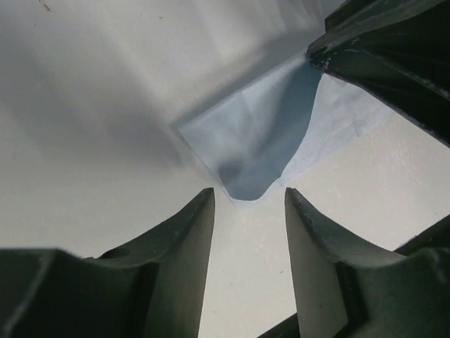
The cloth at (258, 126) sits four centimetres from the gripper's fingertips.
